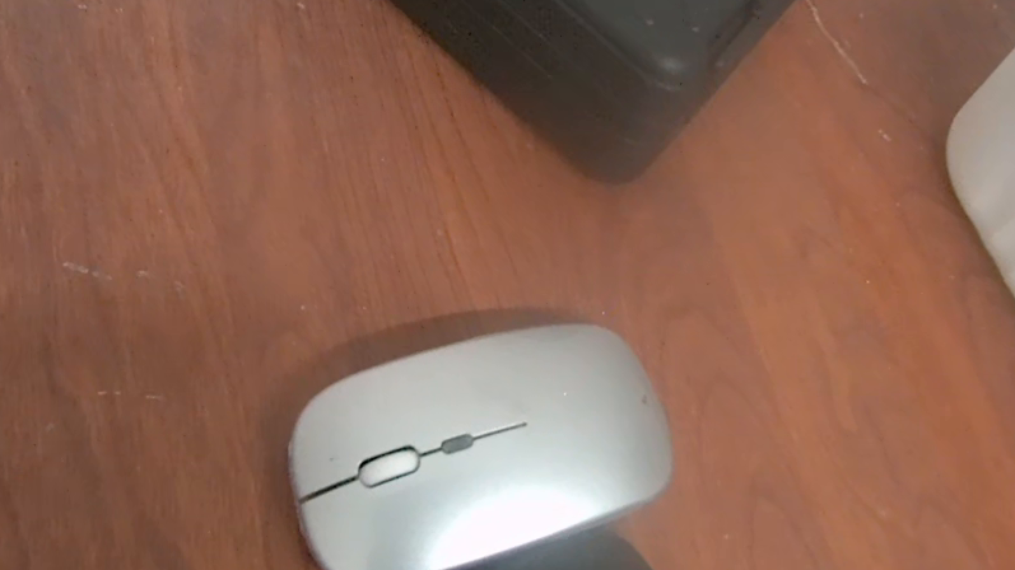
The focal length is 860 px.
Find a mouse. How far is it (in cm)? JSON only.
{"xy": [480, 445], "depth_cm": 22.9}
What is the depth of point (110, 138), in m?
0.264
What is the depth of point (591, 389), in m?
0.249
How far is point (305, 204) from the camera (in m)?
0.273
